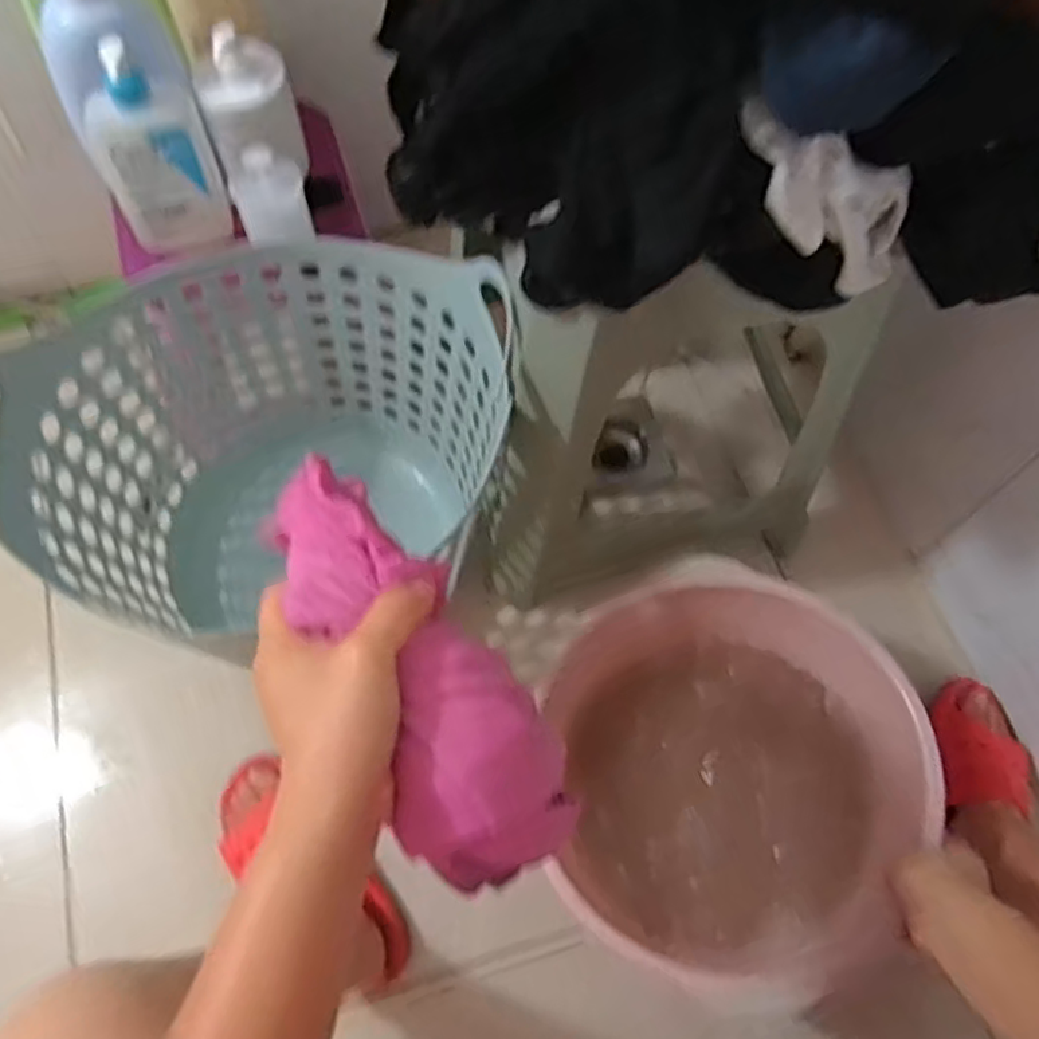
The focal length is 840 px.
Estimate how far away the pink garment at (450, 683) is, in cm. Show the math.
Opposite edges: (297, 469), (536, 863)
Actual size ≈ 22.8 cm
Size in the image = √((536 − 297)² + (863 − 469)²) = 461 px
Distance = focal length × actual size / size in the image = 840 × 22.8 / 461 = 41.5 cm
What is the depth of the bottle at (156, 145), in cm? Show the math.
Opposite edges: (106, 34), (187, 251)
Actual size ≈ 20.1 cm
Size in the image = √((187 − 106)² + (251 − 34)²) = 232 px
Distance = focal length × actual size / size in the image = 840 × 20.1 / 232 = 72.8 cm
